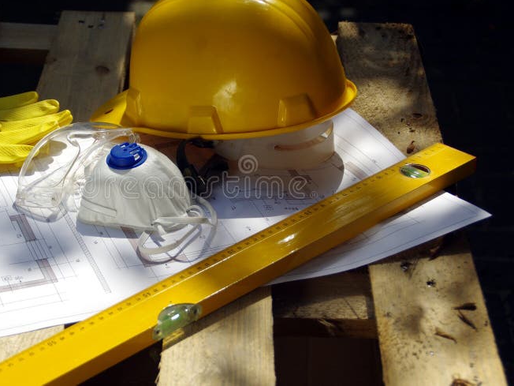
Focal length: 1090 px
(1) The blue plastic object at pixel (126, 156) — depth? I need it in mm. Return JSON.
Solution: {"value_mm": 1144}
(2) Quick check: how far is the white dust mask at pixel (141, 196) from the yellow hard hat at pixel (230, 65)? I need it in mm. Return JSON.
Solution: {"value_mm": 175}
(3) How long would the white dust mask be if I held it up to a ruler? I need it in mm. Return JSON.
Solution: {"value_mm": 147}
